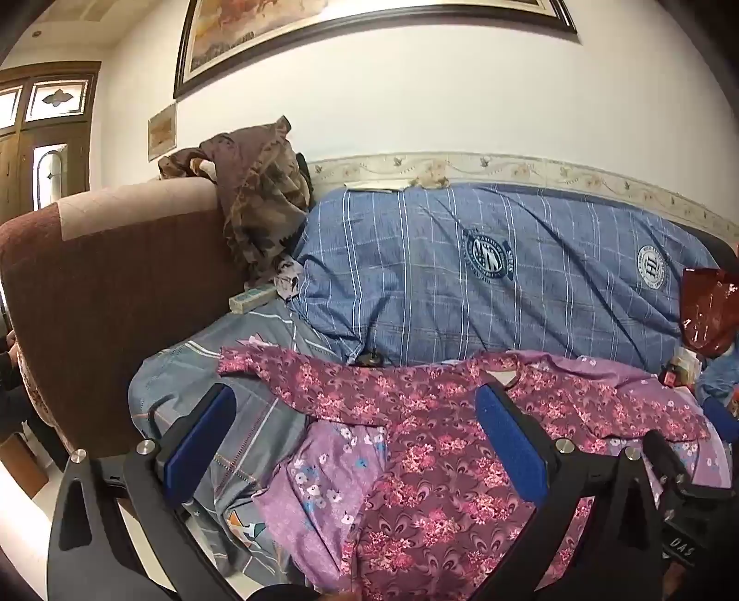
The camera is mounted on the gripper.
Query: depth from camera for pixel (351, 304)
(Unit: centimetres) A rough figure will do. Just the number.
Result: 74
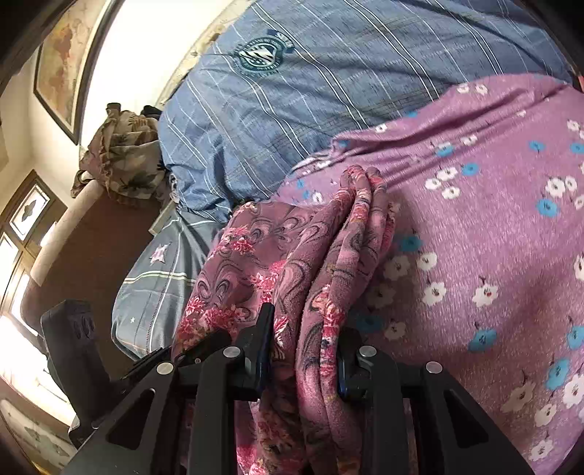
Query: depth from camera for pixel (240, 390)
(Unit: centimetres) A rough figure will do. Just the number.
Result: 7
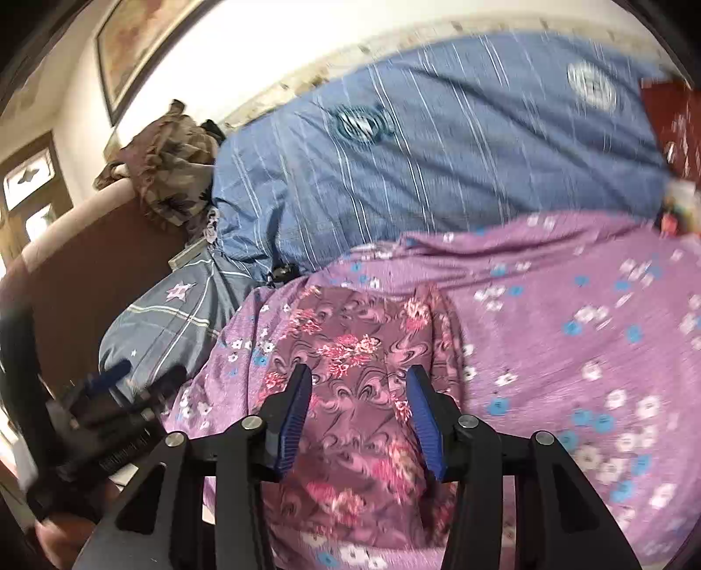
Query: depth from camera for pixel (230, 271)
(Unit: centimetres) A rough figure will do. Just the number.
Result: 64
